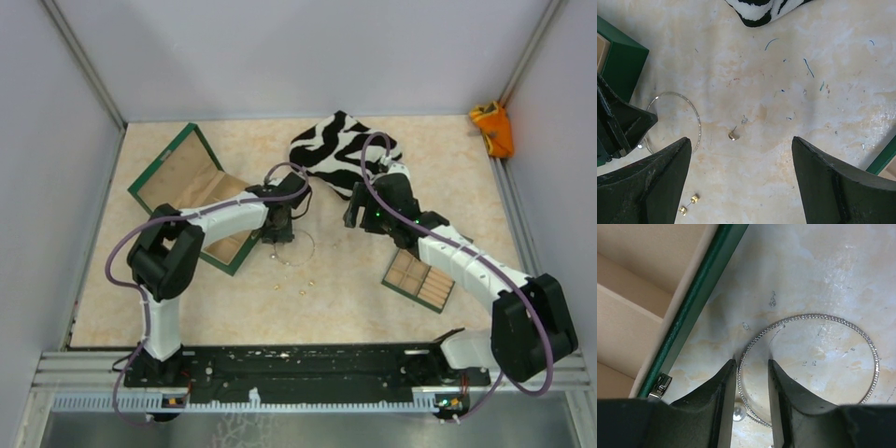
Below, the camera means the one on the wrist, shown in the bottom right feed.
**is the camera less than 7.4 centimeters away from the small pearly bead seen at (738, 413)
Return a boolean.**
False

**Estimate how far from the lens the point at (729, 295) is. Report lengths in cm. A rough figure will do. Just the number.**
13

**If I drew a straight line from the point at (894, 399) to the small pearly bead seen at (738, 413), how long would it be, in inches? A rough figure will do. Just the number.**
5

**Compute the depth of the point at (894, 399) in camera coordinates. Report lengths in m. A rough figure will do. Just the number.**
0.16

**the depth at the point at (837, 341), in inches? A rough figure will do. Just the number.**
5

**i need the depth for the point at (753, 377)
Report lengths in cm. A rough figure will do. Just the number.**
16

